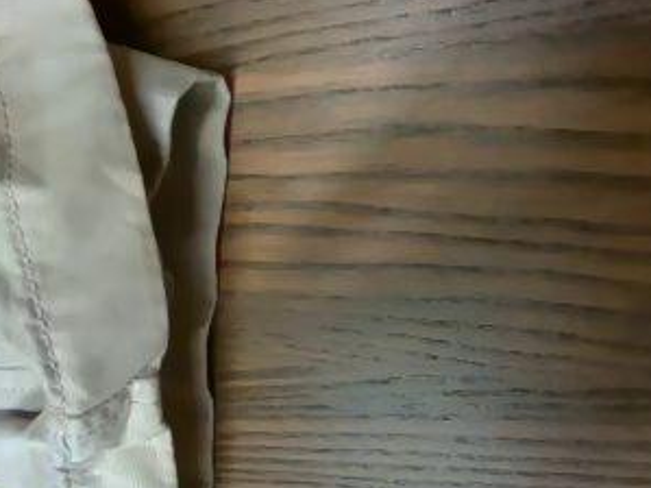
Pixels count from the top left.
As far as I can tell, the folded hem @ (88, 319) is 146 millimetres from the camera.
Seen from the camera, the surface at (347, 458) lies at a depth of 184 millimetres.
Going straight from the surface at (347, 458) to the folded hem @ (88, 319) covers 78 millimetres.
